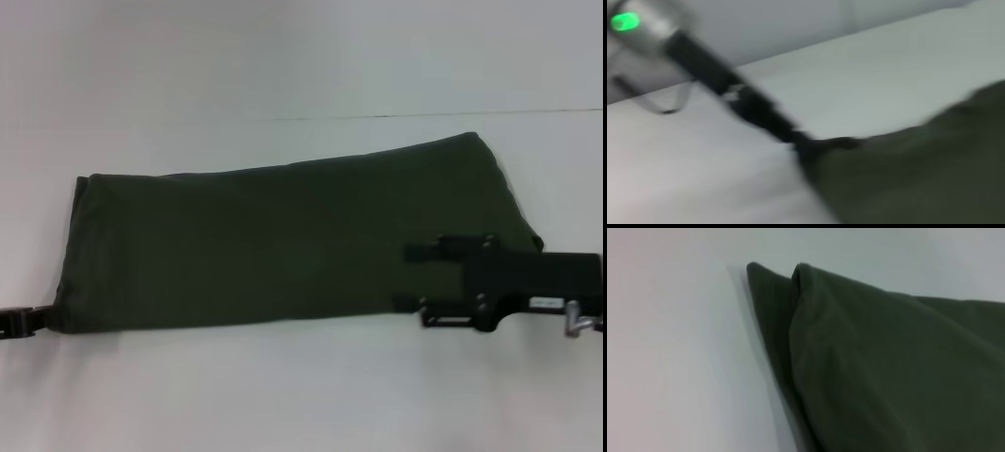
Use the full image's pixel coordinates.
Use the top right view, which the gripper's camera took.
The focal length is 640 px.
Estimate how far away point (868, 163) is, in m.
0.544
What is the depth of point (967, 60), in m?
0.719
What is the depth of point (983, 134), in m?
0.556
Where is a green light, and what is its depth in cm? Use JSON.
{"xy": [626, 20], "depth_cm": 49.1}
